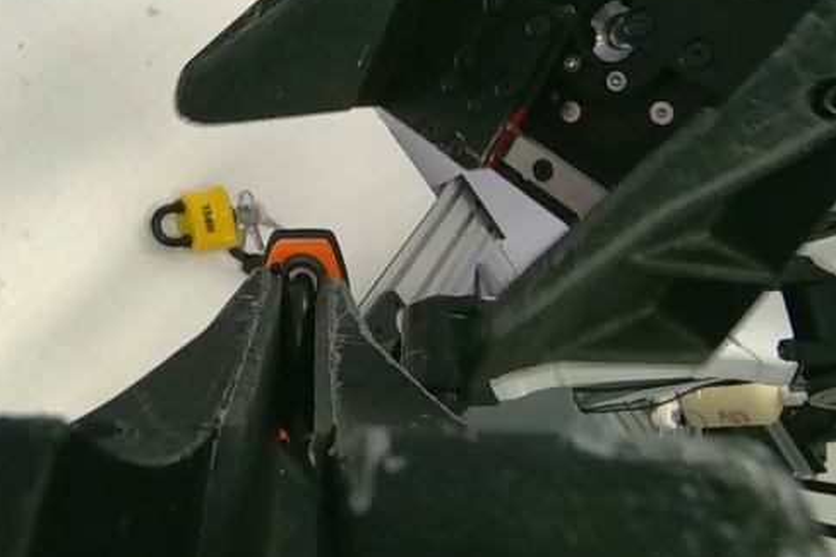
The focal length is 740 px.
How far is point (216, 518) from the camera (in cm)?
6.2
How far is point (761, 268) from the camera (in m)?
0.152
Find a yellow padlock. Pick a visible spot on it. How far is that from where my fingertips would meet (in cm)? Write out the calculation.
Where the fingertips would meet: at (300, 289), depth ≈ 14.9 cm
Yellow padlock: at (206, 228), depth ≈ 56.5 cm
Forward = object depth - fingertip depth = 56.5 - 14.9 = 41.6 cm
Right of the fingertips ≈ -8.6 cm
Down from the fingertips ≈ 0.1 cm
Total distance = √(forward² + right² + down²) = √(41.6² + (-8.6)² + 0.1²) = 42.5 cm
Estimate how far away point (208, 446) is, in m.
0.066
